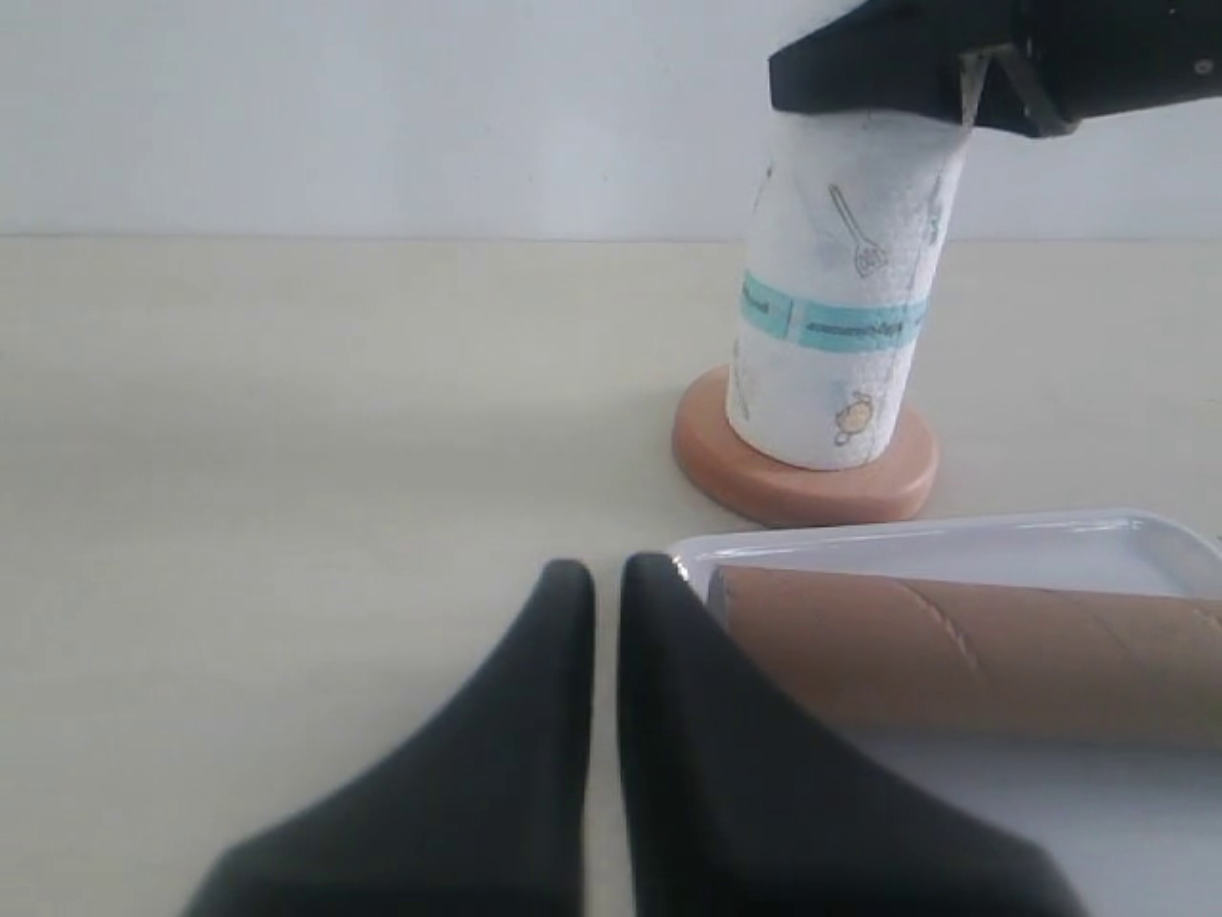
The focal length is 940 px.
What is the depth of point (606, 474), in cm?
45.8
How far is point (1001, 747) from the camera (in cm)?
33.7
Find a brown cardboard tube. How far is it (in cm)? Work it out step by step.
Location: (871, 650)
Edge pixels: (961, 735), (971, 586)
Size in pixels = sqrt((971 - 961)^2 + (735 - 586)^2) = 149 px
Physical size: about 4.9 cm
Distance = focal length * physical size / size in pixels = 940 * 4.9 / 149 = 30.9 cm
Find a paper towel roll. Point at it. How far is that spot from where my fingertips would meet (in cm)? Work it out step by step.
Where the fingertips would meet: pixel (620, 666), depth: about 12.0 cm
Paper towel roll: pixel (846, 237), depth: about 35.9 cm
Forward = object depth - fingertip depth = 35.9 - 12.0 = 23.9 cm
Right of the fingertips: about 9.0 cm
Down from the fingertips: about -10.0 cm
Distance = sqrt(forward^2 + right^2 + down^2) = sqrt(23.9^2 + 9.0^2 + (-10.0)^2) = 27.4 cm
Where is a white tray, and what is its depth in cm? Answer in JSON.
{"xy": [1127, 820], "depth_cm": 31.6}
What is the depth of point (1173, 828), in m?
0.315
